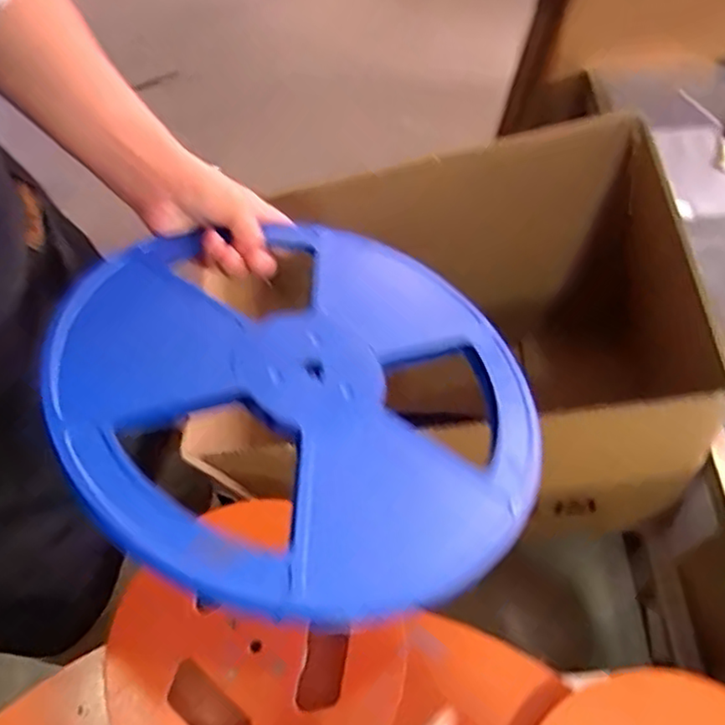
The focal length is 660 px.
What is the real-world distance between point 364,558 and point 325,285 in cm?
24.1

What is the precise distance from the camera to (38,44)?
43.6 centimetres

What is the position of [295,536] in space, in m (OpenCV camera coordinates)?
(-0.037, 0.096, 0.364)

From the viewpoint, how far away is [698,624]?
95.7 cm

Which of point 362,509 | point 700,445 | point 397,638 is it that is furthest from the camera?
point 700,445

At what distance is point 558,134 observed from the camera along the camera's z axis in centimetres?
92.0

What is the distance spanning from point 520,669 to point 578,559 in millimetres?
632

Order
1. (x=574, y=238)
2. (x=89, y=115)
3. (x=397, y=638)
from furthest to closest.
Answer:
(x=574, y=238)
(x=397, y=638)
(x=89, y=115)

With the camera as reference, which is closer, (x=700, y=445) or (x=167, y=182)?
(x=167, y=182)

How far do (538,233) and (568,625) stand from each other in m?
0.687

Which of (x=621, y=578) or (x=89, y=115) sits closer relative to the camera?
(x=89, y=115)

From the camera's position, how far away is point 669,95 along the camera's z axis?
1115 millimetres

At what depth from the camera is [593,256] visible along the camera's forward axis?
93.8 centimetres

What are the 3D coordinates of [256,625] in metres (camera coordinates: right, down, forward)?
(-0.100, 0.249, 0.625)

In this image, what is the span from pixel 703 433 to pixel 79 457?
22.81 inches

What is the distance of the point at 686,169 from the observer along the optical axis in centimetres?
102.4

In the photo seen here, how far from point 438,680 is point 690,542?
0.528 metres

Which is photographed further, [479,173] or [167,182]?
[479,173]

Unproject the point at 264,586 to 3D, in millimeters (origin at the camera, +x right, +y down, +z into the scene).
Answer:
(-51, 116, 343)

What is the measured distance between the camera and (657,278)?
0.787 meters

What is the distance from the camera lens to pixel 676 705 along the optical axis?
573 mm

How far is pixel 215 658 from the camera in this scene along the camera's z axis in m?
0.609

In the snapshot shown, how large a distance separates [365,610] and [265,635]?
1.010 feet
